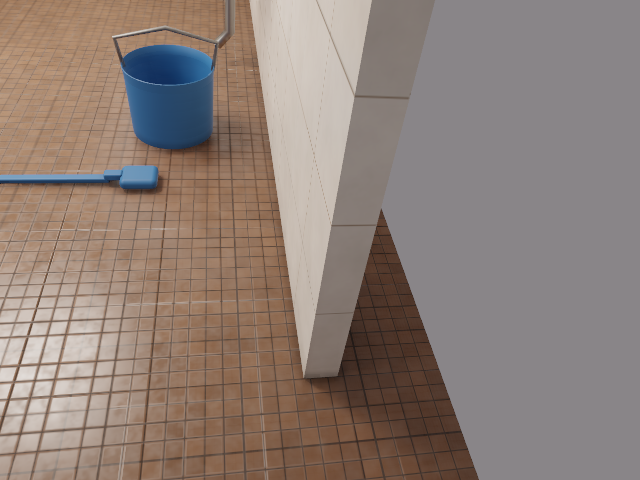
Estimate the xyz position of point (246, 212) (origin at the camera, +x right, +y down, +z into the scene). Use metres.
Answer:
(-0.285, -0.106, 2.000)

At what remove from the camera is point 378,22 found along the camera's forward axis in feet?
2.643

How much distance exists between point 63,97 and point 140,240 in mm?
1081

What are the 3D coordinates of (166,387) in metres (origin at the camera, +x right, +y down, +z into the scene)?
(-0.425, 0.408, 1.429)

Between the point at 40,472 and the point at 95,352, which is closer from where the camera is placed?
the point at 40,472

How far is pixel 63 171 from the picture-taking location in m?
2.048

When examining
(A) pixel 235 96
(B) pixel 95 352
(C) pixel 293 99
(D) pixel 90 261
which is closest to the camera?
(B) pixel 95 352

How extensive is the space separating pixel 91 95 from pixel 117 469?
185.4cm

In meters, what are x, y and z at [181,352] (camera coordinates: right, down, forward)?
(-0.406, 0.330, 1.515)

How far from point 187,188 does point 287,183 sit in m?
0.502

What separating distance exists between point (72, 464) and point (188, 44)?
2443 millimetres

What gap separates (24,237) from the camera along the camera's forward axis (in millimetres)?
1769

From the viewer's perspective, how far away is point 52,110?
235.0 centimetres

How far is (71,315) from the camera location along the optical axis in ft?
5.127

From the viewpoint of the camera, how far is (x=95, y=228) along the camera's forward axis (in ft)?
6.039

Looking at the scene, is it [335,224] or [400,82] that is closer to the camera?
[400,82]

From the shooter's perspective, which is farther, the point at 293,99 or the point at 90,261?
the point at 90,261

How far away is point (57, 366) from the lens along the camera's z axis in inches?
56.53

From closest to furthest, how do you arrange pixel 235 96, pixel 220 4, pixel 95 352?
pixel 95 352, pixel 235 96, pixel 220 4

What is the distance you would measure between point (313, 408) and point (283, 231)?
70.5cm

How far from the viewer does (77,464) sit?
49.39 inches

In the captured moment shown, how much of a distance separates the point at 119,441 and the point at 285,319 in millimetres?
583

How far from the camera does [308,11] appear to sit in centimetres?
131.8
